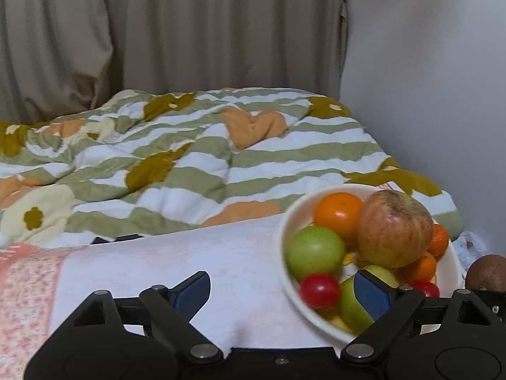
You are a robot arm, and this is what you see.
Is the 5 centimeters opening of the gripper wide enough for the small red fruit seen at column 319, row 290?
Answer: Yes.
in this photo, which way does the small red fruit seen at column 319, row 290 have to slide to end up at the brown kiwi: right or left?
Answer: Right.
